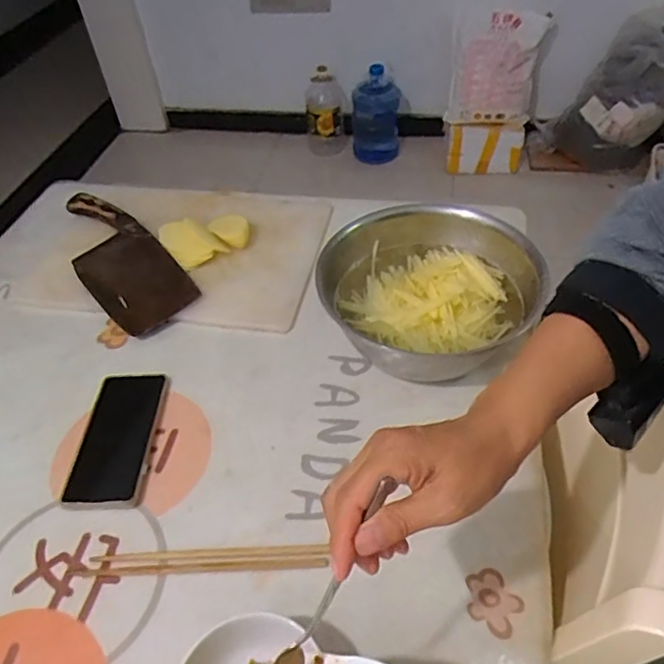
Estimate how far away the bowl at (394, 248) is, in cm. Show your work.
Edges: (315, 287), (550, 287)
Physical span ≈ 27.5 cm
Span in pixels = 550 - 315 = 235 px
Focal length ≈ 570 px
Depth = focal length * physical span / span in pixels = 570 * 27.5 / 235 = 66.7 cm
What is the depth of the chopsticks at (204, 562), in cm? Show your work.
Edges: (83, 567), (329, 557)
Physical span ≈ 22.3 cm
Span in pixels = sqrt((329 - 83)^2 + (567 - 557)^2) = 246 px
Depth = focal length * physical span / span in pixels = 570 * 22.3 / 246 = 51.7 cm
